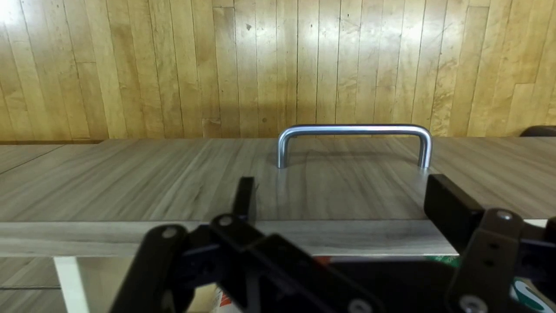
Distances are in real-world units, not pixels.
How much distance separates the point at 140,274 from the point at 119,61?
0.959 meters

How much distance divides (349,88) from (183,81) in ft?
1.568

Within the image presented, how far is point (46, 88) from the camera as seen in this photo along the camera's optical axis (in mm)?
922

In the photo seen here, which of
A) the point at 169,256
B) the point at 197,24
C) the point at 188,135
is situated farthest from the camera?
the point at 188,135

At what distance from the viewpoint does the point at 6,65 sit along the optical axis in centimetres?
90.5

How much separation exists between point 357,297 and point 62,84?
3.579 ft

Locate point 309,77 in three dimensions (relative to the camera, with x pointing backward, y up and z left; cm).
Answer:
(-91.4, 22.6, -8.3)

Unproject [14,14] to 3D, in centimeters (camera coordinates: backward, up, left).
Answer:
(-86.6, 38.6, 72.0)

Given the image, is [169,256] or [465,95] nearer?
[169,256]

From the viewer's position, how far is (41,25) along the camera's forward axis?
0.874m

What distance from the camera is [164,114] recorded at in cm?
94.3

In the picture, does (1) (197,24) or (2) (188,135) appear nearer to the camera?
(1) (197,24)

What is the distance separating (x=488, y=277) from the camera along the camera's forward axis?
3.18 inches

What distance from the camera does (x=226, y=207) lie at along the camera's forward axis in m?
0.185

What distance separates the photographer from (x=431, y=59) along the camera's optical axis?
2.949ft

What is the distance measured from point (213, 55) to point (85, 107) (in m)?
0.413

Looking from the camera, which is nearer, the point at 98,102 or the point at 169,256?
the point at 169,256

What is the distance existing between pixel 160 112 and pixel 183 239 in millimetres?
909

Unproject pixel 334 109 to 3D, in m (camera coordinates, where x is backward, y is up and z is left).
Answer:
(-0.942, 0.139, -0.161)

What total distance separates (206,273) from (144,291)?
35 millimetres

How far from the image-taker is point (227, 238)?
0.349 ft

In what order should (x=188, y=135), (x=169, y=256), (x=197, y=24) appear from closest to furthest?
1. (x=169, y=256)
2. (x=197, y=24)
3. (x=188, y=135)

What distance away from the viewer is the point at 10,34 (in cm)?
88.2
